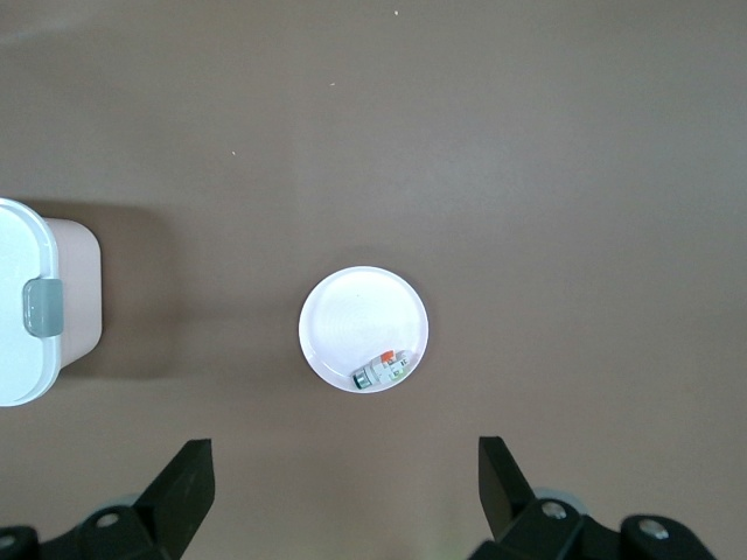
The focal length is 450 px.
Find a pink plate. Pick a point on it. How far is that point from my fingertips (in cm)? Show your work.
Where the fingertips would meet: pixel (346, 446), depth: about 16.4 cm
Pink plate: pixel (362, 331), depth: about 66.1 cm
Ahead = object depth - fingertip depth = 66.1 - 16.4 = 49.7 cm
Right of the fingertips: about -0.9 cm
Down from the fingertips: about 1.3 cm
Total distance = sqrt(ahead^2 + right^2 + down^2) = sqrt(49.7^2 + (-0.9)^2 + 1.3^2) = 49.7 cm
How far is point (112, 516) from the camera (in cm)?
10.4
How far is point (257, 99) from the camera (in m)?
0.63
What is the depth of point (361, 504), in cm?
69.6
